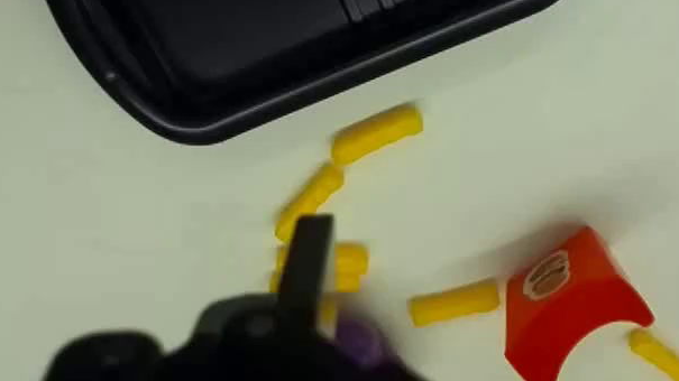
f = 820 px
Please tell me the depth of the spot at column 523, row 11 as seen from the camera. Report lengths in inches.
15.2 inches
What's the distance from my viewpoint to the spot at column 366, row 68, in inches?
15.7 inches
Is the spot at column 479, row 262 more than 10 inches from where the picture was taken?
Yes
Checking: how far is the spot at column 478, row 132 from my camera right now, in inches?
17.6 inches
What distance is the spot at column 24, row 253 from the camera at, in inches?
19.6 inches
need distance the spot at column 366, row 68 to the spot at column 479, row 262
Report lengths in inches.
6.1 inches
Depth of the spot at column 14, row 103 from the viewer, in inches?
17.7 inches
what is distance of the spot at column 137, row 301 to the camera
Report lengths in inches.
20.2 inches
